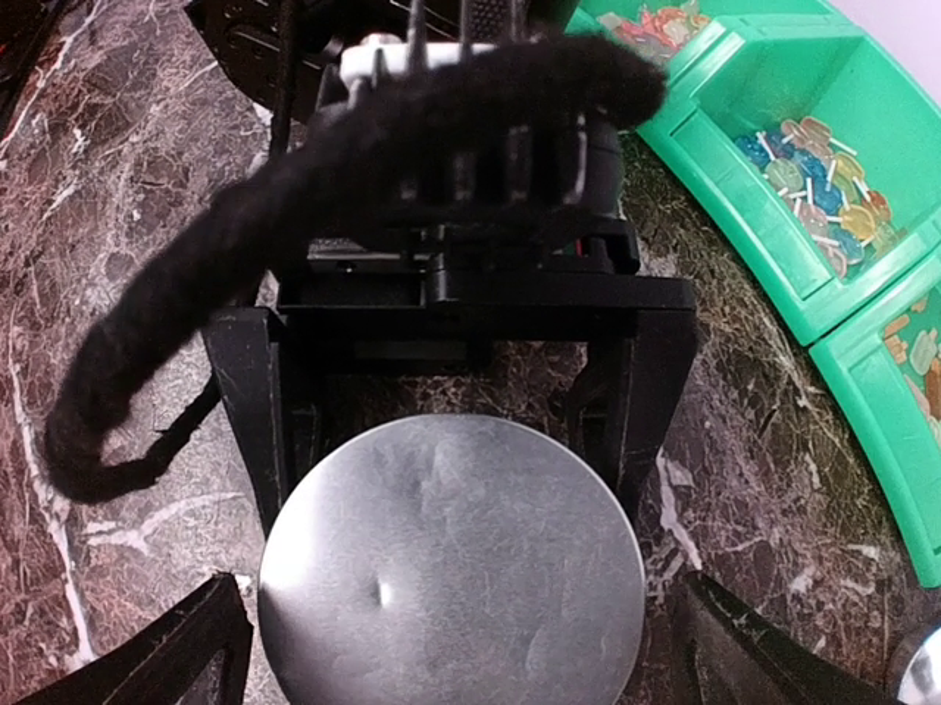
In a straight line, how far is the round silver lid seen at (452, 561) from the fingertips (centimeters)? About 1.1 cm straight-line.
